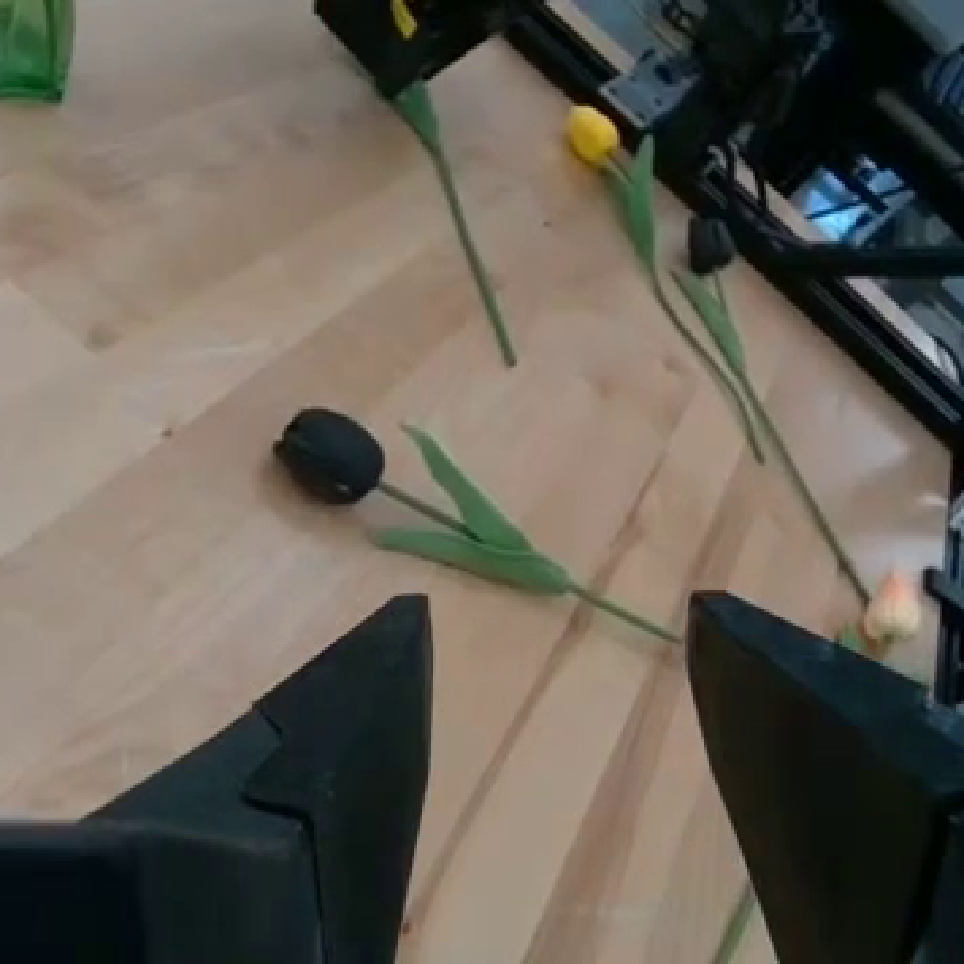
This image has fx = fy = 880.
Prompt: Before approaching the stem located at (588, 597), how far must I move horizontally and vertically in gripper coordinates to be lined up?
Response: right by 4.6 cm, then down by 14.5 cm

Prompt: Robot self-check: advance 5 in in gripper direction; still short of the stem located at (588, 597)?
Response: yes

